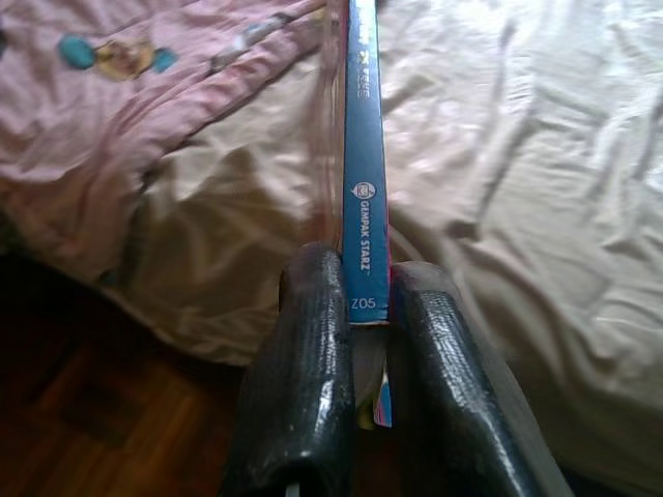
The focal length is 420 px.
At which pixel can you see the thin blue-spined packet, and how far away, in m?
[364, 165], 0.101 m

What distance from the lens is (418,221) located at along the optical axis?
0.399m

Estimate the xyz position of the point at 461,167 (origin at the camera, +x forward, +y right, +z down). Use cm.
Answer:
(46.1, 14.3, -9.0)

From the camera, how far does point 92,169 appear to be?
0.428 meters

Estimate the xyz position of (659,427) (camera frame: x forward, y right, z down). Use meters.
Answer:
(0.373, 0.295, 0.161)

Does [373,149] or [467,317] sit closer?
[467,317]

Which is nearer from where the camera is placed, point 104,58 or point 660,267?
point 660,267

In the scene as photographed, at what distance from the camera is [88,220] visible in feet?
1.443

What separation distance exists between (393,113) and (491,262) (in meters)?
0.222

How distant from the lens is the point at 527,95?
0.546 metres

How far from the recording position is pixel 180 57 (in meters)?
0.506

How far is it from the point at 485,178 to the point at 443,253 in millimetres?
121

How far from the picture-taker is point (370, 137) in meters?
0.106

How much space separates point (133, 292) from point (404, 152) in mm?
353

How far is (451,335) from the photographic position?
6.3 centimetres

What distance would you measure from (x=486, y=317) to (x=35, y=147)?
49.2 centimetres

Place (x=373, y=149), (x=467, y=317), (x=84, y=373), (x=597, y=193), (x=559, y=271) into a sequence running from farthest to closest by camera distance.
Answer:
(x=84, y=373) > (x=597, y=193) > (x=559, y=271) > (x=373, y=149) > (x=467, y=317)

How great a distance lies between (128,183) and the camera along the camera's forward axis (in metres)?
0.422
